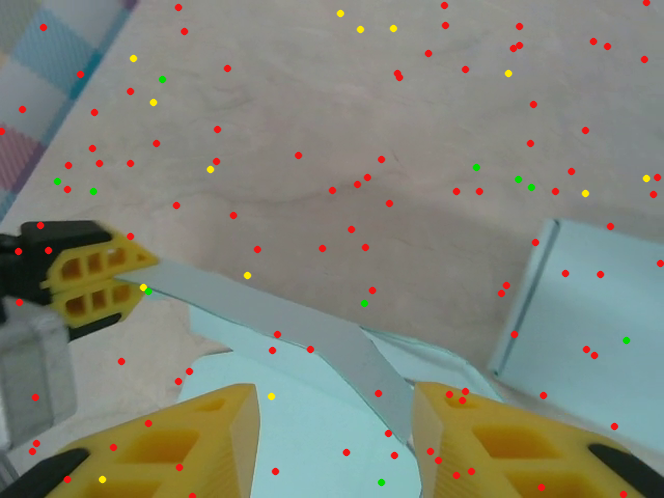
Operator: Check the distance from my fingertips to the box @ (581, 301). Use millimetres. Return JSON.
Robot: {"value_mm": 195}
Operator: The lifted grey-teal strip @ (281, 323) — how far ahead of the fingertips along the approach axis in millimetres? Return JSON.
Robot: {"value_mm": 83}
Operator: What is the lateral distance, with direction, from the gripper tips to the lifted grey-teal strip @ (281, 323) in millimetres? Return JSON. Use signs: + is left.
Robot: {"left_mm": 22}
